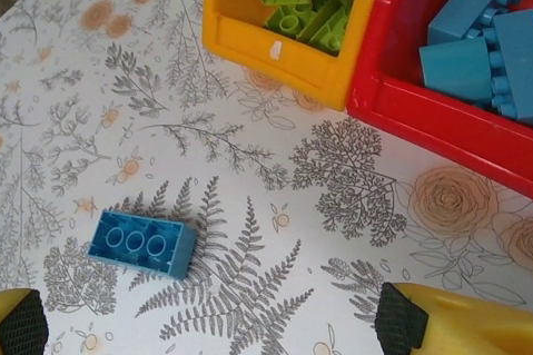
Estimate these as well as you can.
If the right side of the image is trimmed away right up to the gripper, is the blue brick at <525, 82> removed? Yes.
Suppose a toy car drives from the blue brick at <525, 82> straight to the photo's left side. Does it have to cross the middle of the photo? Yes.
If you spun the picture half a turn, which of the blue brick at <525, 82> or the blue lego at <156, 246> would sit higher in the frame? The blue lego.
